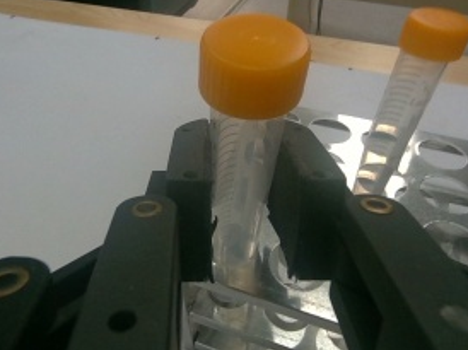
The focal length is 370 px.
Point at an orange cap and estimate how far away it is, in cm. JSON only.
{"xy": [436, 29], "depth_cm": 11.9}
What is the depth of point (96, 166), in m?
0.26
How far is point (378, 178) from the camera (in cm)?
14.6
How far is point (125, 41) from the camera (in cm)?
39.6
